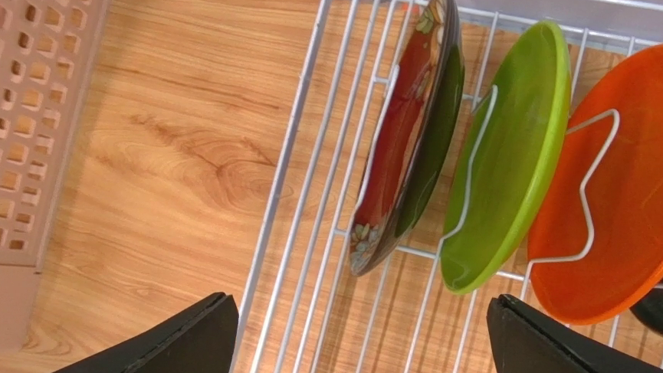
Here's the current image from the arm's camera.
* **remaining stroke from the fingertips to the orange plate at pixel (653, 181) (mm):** 90
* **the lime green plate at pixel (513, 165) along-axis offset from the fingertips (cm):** 8.7
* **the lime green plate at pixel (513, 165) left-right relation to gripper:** right
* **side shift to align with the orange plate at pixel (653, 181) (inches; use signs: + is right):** +5.6
